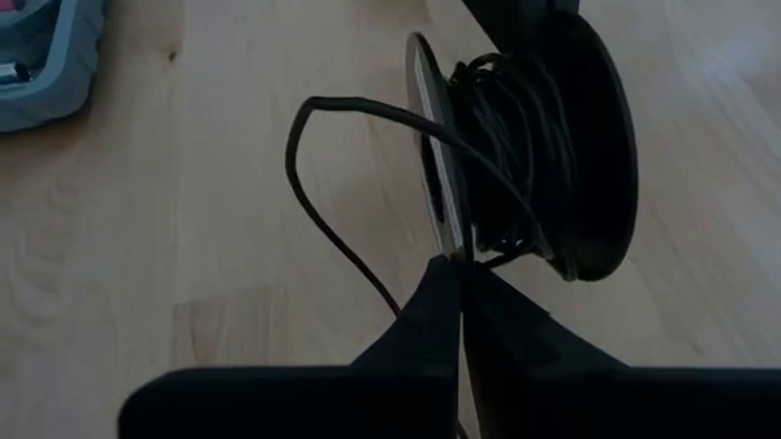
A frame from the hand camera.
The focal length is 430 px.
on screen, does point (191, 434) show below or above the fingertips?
Below
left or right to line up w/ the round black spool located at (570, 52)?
Right
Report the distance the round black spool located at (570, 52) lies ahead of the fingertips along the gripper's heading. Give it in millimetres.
Roughly 7 mm
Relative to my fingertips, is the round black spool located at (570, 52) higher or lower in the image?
Higher
